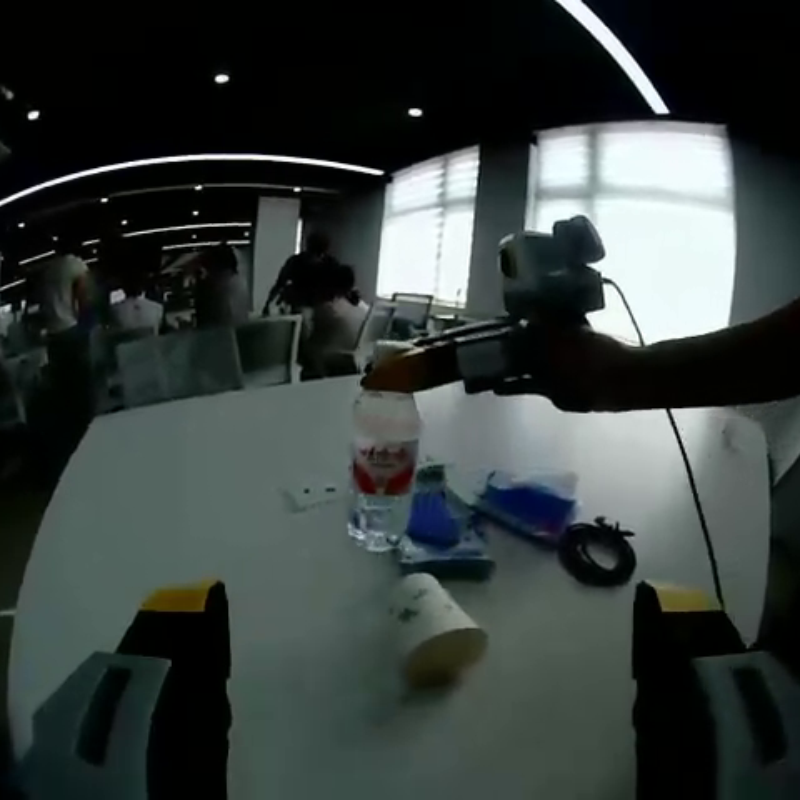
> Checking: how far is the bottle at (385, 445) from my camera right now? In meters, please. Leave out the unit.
0.260
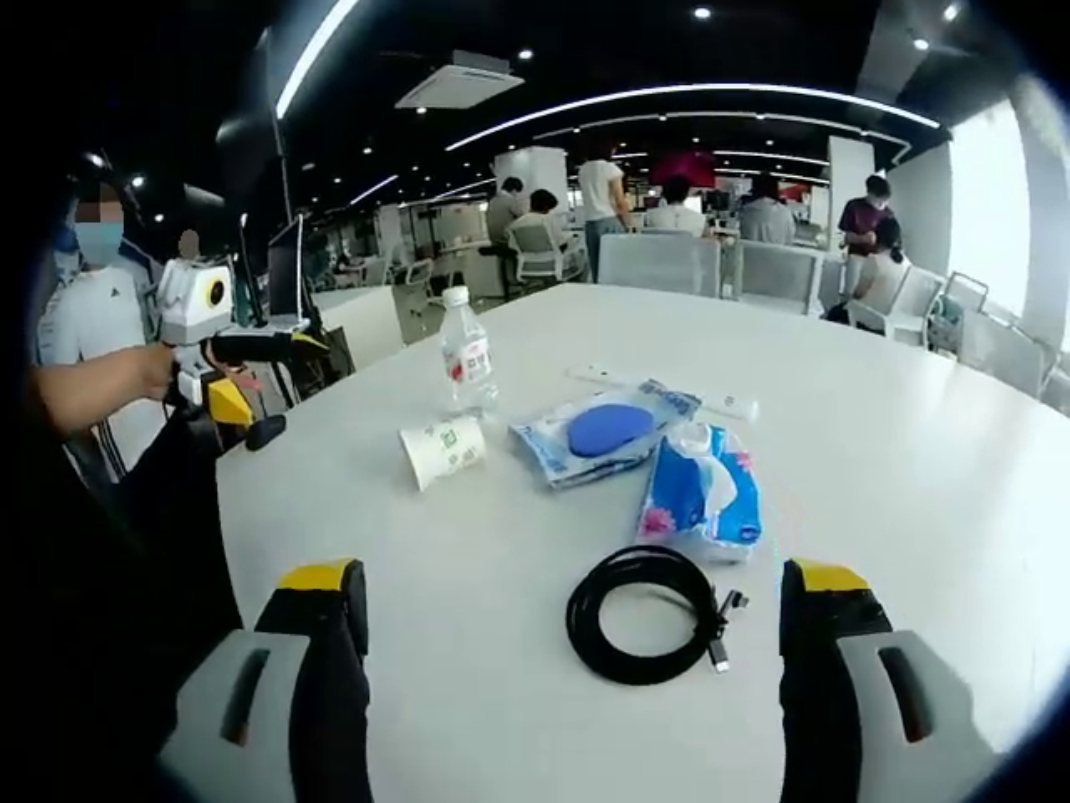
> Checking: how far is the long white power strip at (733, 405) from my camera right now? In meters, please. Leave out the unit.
0.451
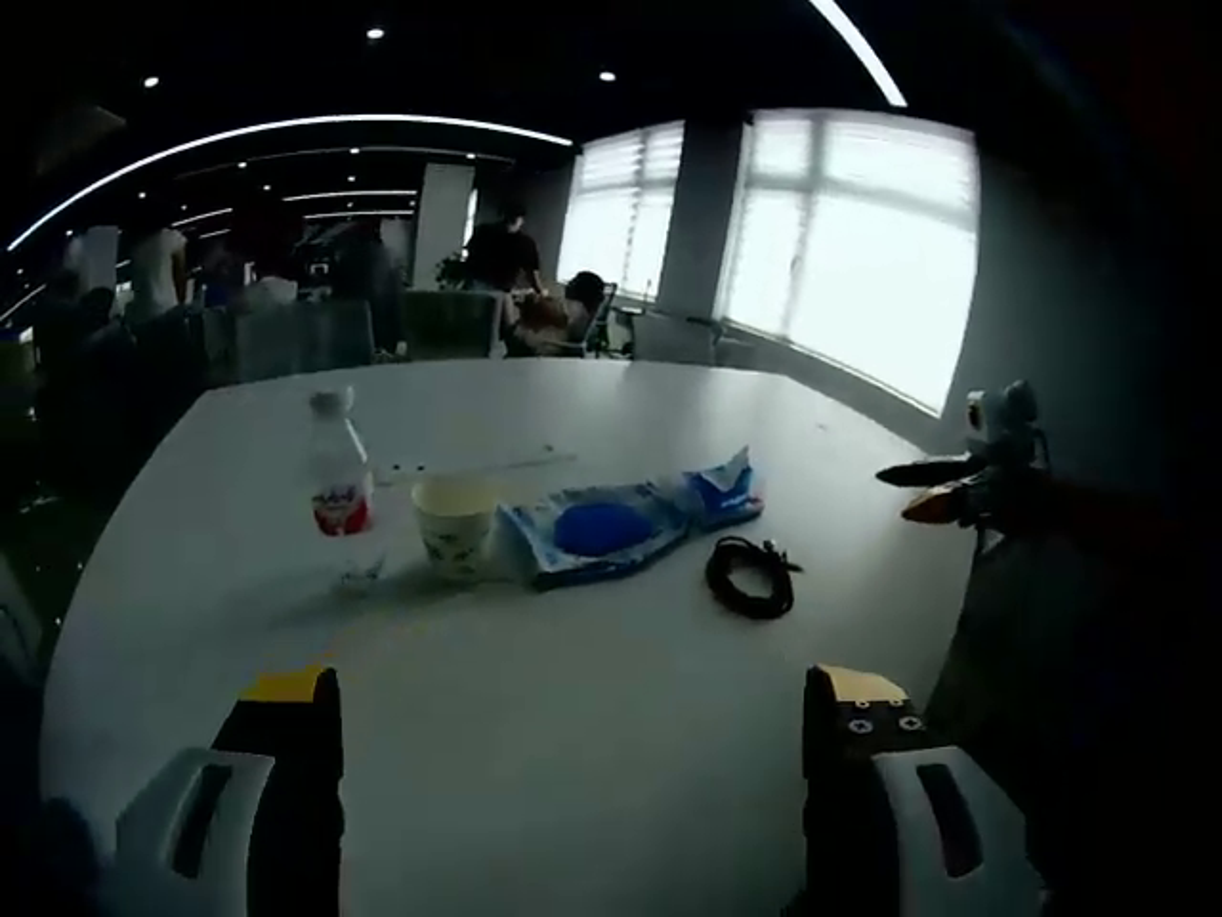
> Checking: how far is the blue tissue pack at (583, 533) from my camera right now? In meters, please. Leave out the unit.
0.416
